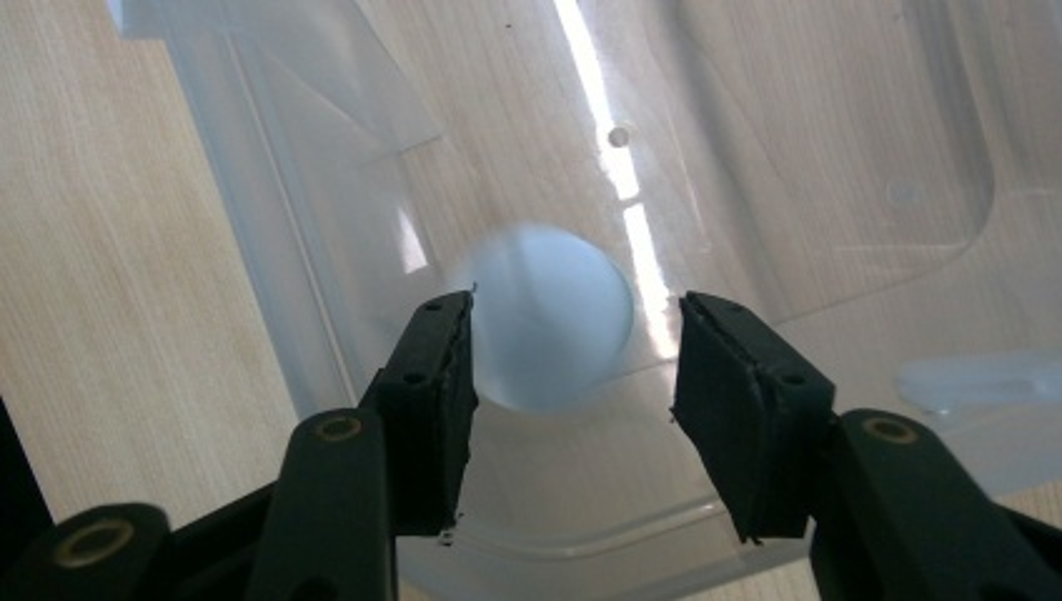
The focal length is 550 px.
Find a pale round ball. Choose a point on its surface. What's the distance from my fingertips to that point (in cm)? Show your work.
Where the fingertips would meet: pixel (573, 331), depth: about 11.2 cm
Pale round ball: pixel (539, 311), depth: about 16.8 cm
Ahead = object depth - fingertip depth = 16.8 - 11.2 = 5.6 cm
Right of the fingertips: about -0.6 cm
Down from the fingertips: about -0.3 cm
Total distance = sqrt(ahead^2 + right^2 + down^2) = sqrt(5.6^2 + (-0.6)^2 + (-0.3)^2) = 5.6 cm
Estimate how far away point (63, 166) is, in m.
0.175
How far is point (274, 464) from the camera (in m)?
0.179
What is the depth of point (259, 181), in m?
0.174
